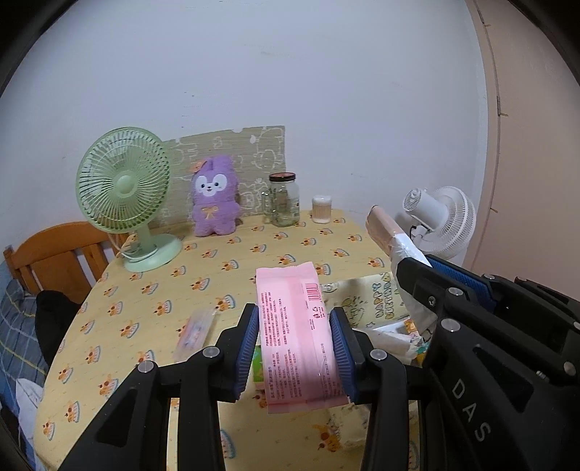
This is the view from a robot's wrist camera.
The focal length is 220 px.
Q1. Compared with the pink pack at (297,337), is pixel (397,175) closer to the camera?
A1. No

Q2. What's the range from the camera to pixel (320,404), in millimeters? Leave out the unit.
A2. 88

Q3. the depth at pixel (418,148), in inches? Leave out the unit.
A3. 28.4

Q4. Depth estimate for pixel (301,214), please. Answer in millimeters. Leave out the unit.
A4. 706

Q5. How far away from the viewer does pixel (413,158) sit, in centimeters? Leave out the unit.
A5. 73.7

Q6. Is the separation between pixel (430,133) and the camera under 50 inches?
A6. Yes

